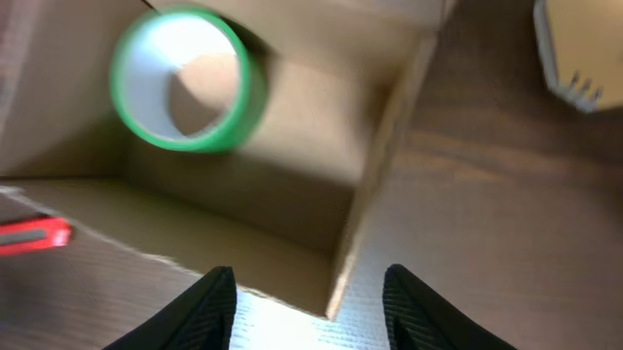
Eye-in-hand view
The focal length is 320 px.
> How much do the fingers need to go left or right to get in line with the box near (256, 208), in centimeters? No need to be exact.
left 4cm
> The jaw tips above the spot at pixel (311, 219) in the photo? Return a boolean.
false
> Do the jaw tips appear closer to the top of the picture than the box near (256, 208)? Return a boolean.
false
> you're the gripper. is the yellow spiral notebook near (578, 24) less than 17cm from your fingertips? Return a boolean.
false
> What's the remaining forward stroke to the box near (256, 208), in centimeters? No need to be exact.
13cm
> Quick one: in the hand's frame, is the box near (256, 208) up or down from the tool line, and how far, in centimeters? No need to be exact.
down 5cm
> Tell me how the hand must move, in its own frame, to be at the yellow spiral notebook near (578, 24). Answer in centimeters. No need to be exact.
right 16cm, then up 7cm, then forward 14cm
